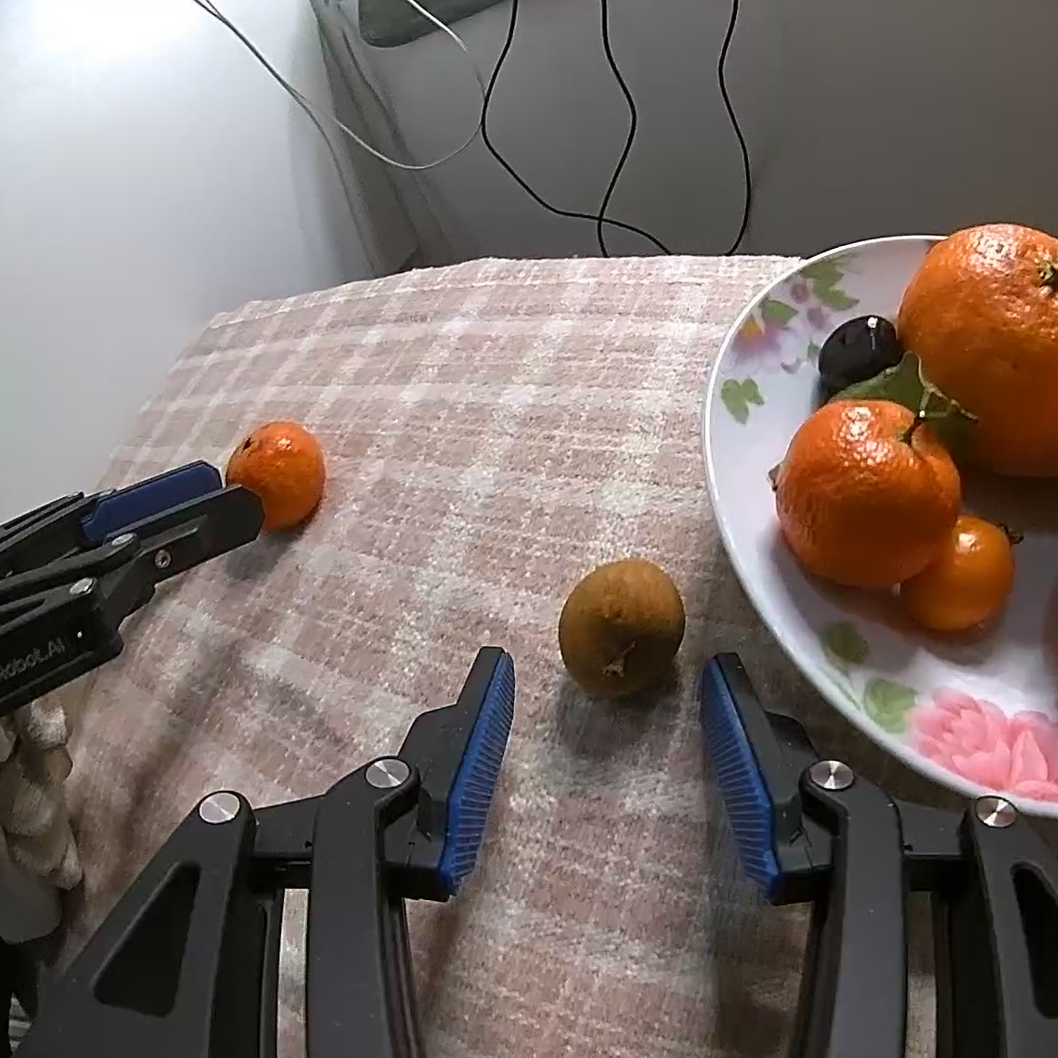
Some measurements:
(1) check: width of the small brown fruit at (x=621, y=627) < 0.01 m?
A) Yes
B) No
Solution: B
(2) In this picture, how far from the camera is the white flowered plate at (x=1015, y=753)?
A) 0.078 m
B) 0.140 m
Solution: A
